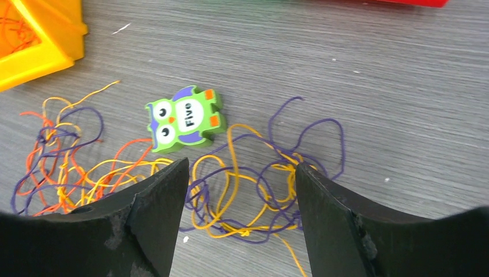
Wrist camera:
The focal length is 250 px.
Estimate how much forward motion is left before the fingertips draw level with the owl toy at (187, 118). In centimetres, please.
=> 7.2 centimetres
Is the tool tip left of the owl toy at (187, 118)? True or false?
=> false
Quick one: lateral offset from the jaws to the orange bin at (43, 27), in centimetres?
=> 19.2 centimetres left
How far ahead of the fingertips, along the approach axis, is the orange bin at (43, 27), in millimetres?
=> 151 millimetres
